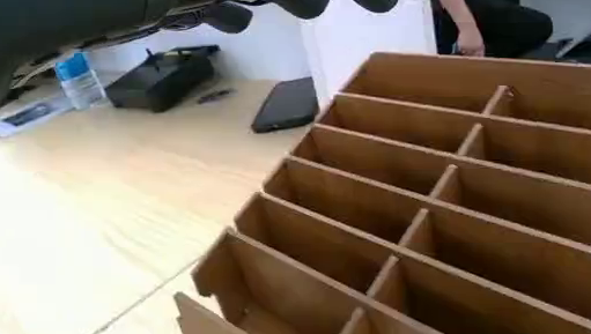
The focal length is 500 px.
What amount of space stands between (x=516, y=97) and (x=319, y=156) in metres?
0.11

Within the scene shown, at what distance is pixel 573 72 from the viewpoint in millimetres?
213

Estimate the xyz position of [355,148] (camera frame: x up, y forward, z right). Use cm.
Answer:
(1.0, 26.4, 3.2)

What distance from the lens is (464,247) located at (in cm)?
20.4

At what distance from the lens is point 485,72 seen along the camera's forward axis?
24.3 centimetres

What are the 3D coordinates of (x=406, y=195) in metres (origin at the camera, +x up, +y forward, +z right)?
(-0.012, 0.217, 0.048)

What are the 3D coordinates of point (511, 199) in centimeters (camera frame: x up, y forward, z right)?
(-1.3, 20.3, 8.8)

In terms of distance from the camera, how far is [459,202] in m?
0.22

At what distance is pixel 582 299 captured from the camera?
17.4 cm

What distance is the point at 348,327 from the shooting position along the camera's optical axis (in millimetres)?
195

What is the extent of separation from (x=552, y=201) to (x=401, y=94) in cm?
11.7

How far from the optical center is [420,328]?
178mm

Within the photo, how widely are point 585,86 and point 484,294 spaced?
4.15 inches

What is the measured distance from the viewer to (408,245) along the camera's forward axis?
20.5cm

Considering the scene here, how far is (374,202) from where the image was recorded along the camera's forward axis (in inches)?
9.33
